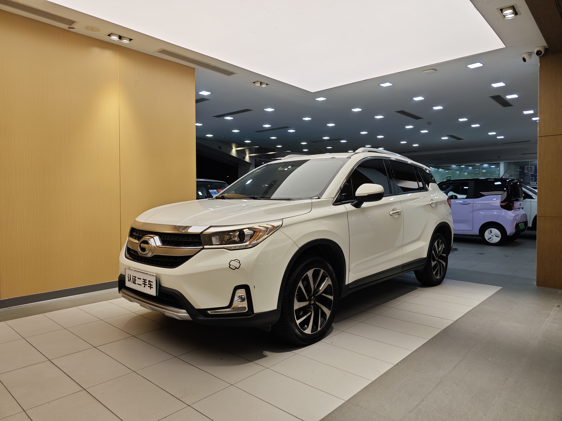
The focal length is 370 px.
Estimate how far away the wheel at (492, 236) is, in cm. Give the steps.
Edge pixels: (483, 235), (502, 235)
Physical size ≈ 44.5 cm
Apparent size = 502 - 483 = 19 px
Depth = focal length * physical size / apparent size = 370 * 44.5 / 19 = 866.6 cm
